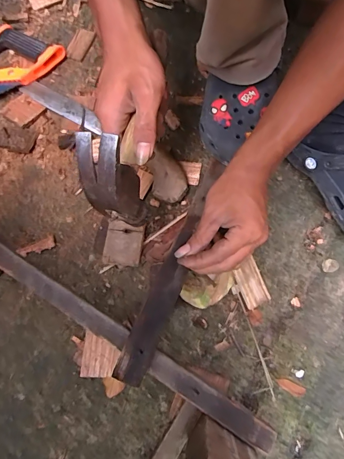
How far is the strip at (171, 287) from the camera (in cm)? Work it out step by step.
Endpoints: (220, 162), (125, 383)
Actual size ≈ 27.3 cm
Size in the image = √((220 − 125)² + (383 − 162)²) = 241 px
Focal length ≈ 350 px
Depth = focal length × actual size ÷ size in the image = 350 × 27.3 ÷ 241 = 39.6 cm
